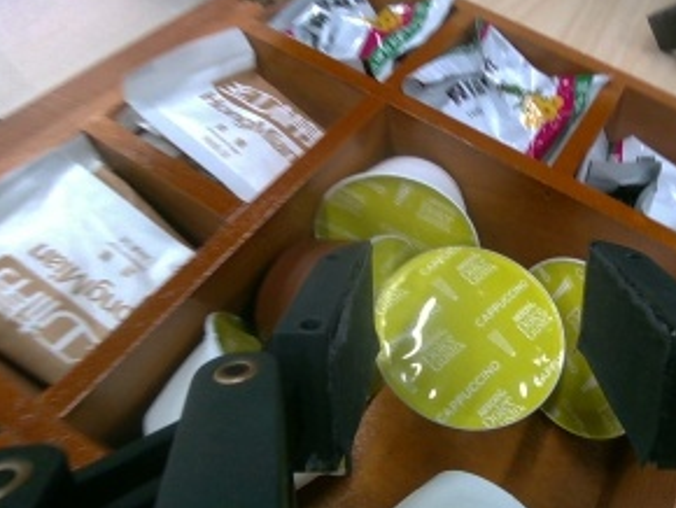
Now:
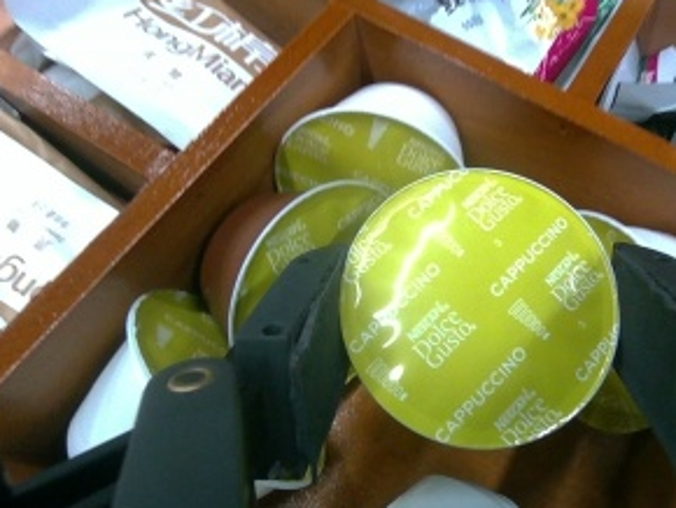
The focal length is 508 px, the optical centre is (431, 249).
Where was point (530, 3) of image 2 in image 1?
[520, 99]
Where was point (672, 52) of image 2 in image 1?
[633, 140]
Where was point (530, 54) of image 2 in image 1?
[521, 138]
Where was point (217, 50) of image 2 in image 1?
[273, 126]
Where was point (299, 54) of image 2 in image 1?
[343, 131]
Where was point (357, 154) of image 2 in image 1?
[386, 209]
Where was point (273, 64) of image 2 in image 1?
[324, 137]
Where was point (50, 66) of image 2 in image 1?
[141, 133]
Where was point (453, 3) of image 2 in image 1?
[460, 97]
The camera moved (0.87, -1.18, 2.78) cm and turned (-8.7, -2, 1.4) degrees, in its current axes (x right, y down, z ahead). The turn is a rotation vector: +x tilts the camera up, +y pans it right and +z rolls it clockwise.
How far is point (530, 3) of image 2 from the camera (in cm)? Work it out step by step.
Match in image 1: (520, 99)
Lens distortion: small
Corrected for the turn = (520, 99) rotated by (8.7, 2, -1.4) degrees = (539, 7)
Parallax in x = 539 − 530 = 9 px, too small to triangulate
Depth by eye ≈ 14.7 cm
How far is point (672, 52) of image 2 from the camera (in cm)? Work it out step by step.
Match in image 1: (633, 140)
Lens distortion: small
Corrected for the turn = (633, 140) rotated by (8.7, 2, -1.4) degrees = (660, 48)
Parallax in x = 660 − 672 = -12 px
Pixels from centre = 660 − 431 = 229 px
Depth = (focal length × move right − pixels from centre × move ahead) ÷ parallax = (508 × 0.87 − 229 × 2.78) ÷ (-12) = (441.96 − 636.62) ÷ (-12) = -194.66 ÷ (-12) = 16.2 cm
